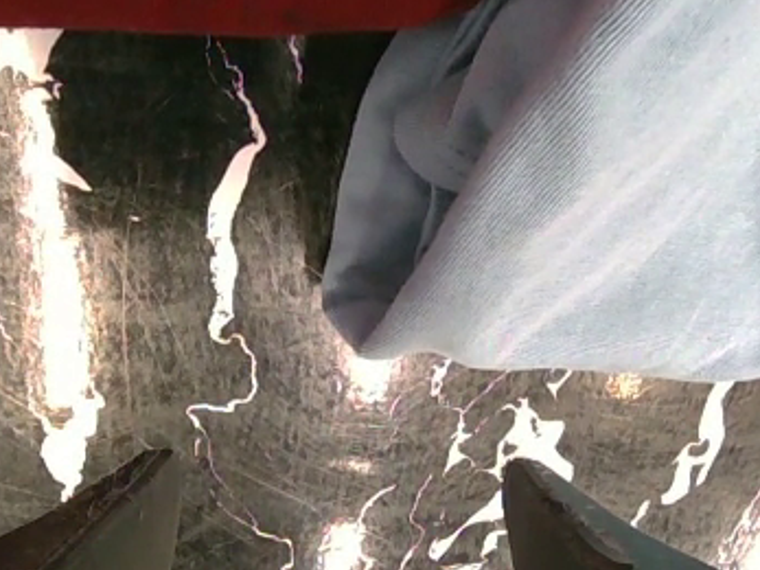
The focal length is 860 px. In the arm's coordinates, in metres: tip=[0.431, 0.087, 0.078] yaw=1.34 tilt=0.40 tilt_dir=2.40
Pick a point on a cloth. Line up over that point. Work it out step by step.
Cloth: pixel (730, 134)
Spot straight below the gripper: (288, 315)
Error right in the picture ~ 0.075 m
Error up in the picture ~ 0.053 m
Picture right, in the arm's axes = (cos(yaw), sin(yaw)) = (cos(1.34), sin(1.34)) = (0.229, 0.973)
Picture up, in the arm's axes = (-sin(yaw), cos(yaw)) = (-0.973, 0.229)
Move = error right * picture right + error up * picture up = 0.075 * (0.229, 0.973) + 0.053 * (-0.973, 0.229) = (-0.034, 0.085) m
Goal = tip + move = (0.431, 0.087) + (-0.034, 0.085) = (0.397, 0.172) m
Length of the move = sqrt((-0.034)**2 + 0.085**2) = 0.092 m
Already lined up (within 0.02 m)? 0.092 >= 0.02, so no
